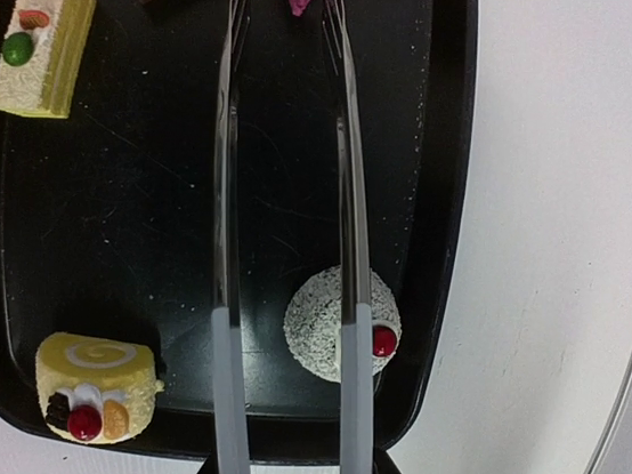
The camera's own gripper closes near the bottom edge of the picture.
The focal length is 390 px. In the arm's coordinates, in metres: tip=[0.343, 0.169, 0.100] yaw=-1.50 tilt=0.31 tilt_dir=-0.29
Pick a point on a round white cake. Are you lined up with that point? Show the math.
Round white cake: at (312, 328)
Where the gripper would land: (274, 337)
Offset right in the picture ≈ 0.015 m
Offset up in the picture ≈ 0.014 m
Picture right, in the arm's axes = (cos(yaw), sin(yaw)) = (cos(-1.50), sin(-1.50)) = (0.071, -0.997)
Picture up, in the arm's axes = (-sin(yaw), cos(yaw)) = (0.997, 0.071)
Move = offset right · picture right + offset up · picture up = 0.015 · (0.071, -0.997) + 0.014 · (0.997, 0.071) = (0.015, -0.014) m
Target = tip + move = (0.343, 0.169) + (0.015, -0.014) = (0.358, 0.155) m
Distance to move = √(0.015² + (-0.014)²) = 0.021 m
Lined up (within 0.02 m)? 0.021 ≥ 0.02, so no
